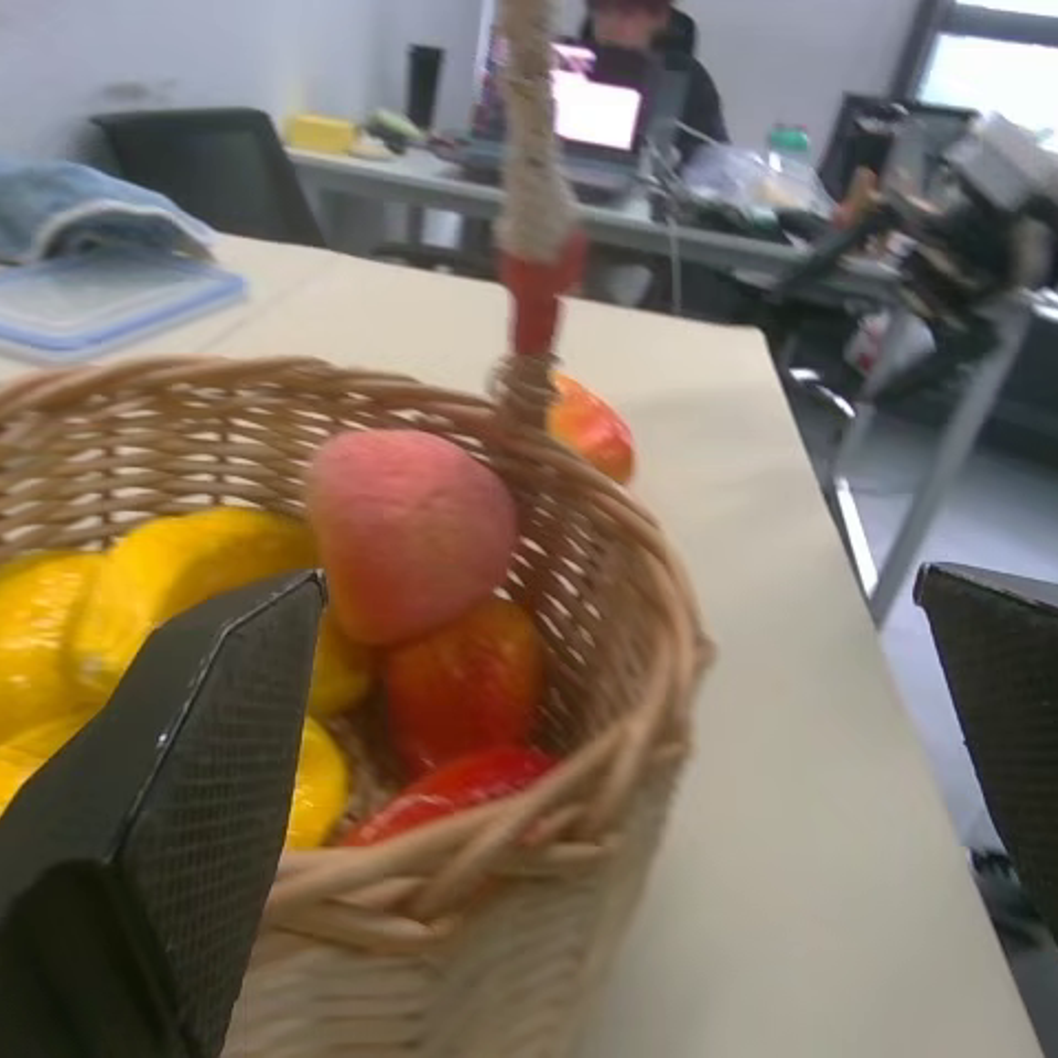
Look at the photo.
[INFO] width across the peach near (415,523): 5.8cm
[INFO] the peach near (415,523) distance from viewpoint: 24.0cm
